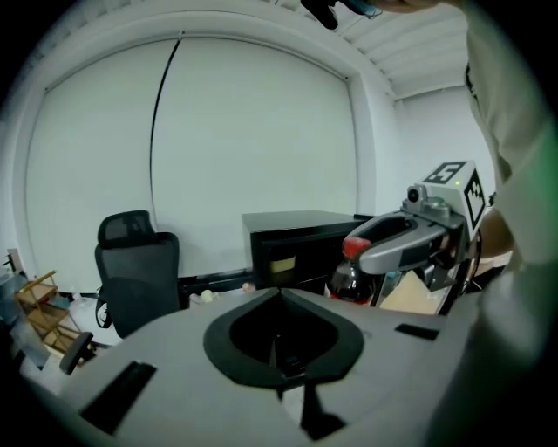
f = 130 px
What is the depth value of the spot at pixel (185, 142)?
63.8cm.

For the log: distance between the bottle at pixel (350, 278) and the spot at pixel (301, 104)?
130.7cm.

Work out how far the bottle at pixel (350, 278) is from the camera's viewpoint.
12.4cm.

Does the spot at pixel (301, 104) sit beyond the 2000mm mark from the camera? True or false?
False.

